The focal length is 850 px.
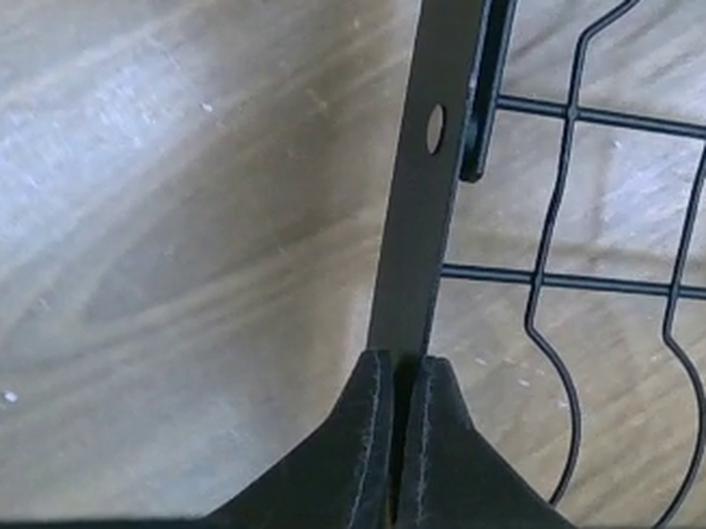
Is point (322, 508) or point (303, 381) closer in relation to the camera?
point (322, 508)

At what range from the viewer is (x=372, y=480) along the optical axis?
91mm

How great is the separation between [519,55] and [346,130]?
0.045 m

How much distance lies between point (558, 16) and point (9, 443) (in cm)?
16.3

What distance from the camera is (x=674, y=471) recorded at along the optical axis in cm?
23.0

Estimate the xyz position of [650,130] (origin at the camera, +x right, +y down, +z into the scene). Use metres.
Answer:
(0.074, -0.033, 0.204)

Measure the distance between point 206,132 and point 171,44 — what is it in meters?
0.020

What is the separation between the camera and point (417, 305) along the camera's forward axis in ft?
0.464

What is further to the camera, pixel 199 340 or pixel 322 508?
pixel 199 340

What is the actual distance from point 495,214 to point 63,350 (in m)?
0.106

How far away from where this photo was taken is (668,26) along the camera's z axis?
19.9 cm

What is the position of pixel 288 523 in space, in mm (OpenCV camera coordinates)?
(-6, 24, 78)

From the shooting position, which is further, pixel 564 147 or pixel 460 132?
pixel 564 147

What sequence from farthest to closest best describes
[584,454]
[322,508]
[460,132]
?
[584,454], [460,132], [322,508]

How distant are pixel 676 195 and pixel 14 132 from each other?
0.515 feet

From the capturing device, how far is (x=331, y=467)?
9.4cm

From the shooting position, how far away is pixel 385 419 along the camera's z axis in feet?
0.363

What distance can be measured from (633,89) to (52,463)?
166mm

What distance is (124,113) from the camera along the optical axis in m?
0.191

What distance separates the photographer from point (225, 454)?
21.2 cm

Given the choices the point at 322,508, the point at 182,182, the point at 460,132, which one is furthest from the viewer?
the point at 182,182

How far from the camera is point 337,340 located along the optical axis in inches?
8.20

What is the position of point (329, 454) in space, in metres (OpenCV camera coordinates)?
(-0.003, 0.022, 0.098)
